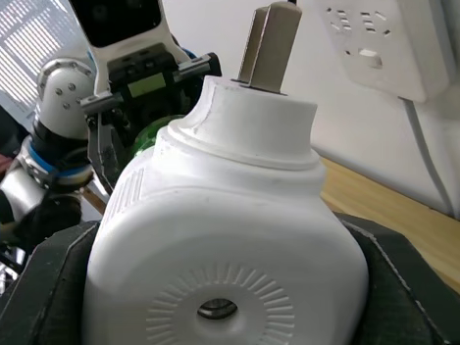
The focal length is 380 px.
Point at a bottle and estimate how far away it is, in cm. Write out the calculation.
Position in the image: (224, 297)
Opposite edges: (102, 223), (364, 297)
Span in the image = √((364 − 102)² + (297 − 223)²) = 272 px
Physical span ≈ 5.4 cm
Distance from the camera = focal length × physical span ÷ span in the image = 380 × 5.4 ÷ 272 = 7.5 cm
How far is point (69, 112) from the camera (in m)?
0.300
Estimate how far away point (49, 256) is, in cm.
7.6
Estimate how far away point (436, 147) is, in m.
0.345
